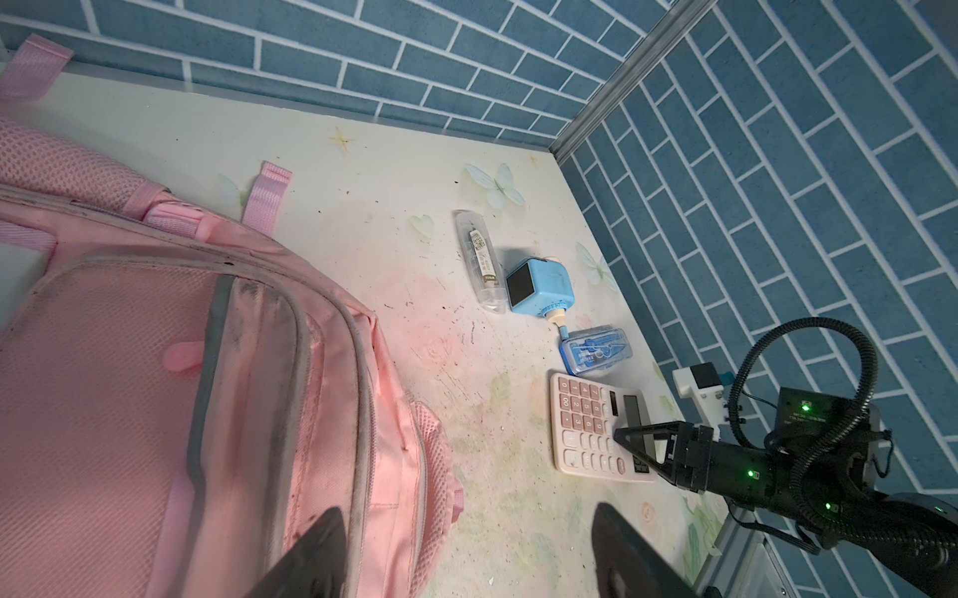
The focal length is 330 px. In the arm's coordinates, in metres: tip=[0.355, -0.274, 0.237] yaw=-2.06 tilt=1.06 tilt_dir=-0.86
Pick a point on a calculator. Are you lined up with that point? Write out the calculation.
Calculator: at (580, 414)
Spot straight below the gripper: (307, 518)
Gap right in the picture ≈ 0.310 m
Gap up in the picture ≈ 0.107 m
Picture right, in the arm's axes = (cos(yaw), sin(yaw)) = (cos(-2.06), sin(-2.06)) = (-0.470, -0.883)
Picture up, in the arm's axes = (-sin(yaw), cos(yaw)) = (0.883, -0.470)
Move = gap right · picture right + gap up · picture up = 0.310 · (-0.470, -0.883) + 0.107 · (0.883, -0.470) = (-0.051, -0.324) m
Goal = tip + move = (0.355, -0.274) + (-0.051, -0.324) = (0.304, -0.598) m
Distance to move = √((-0.051)² + (-0.324)²) = 0.328 m
Lined up (within 0.02 m)? 0.328 ≥ 0.02, so no
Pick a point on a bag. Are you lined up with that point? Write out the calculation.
Bag: at (155, 363)
Spot straight below the gripper: (307, 518)
Gap right in the picture ≈ -0.112 m
Gap up in the picture ≈ 0.081 m
Picture right, in the arm's axes = (cos(yaw), sin(yaw)) = (cos(-2.06), sin(-2.06)) = (-0.470, -0.883)
Picture up, in the arm's axes = (-sin(yaw), cos(yaw)) = (0.883, -0.470)
Move = gap right · picture right + gap up · picture up = -0.112 · (-0.470, -0.883) + 0.081 · (0.883, -0.470) = (0.124, 0.061) m
Goal = tip + move = (0.355, -0.274) + (0.124, 0.061) = (0.479, -0.213) m
Distance to move = √(0.124² + 0.061²) = 0.138 m
Lined up (within 0.02 m)? 0.138 ≥ 0.02, so no
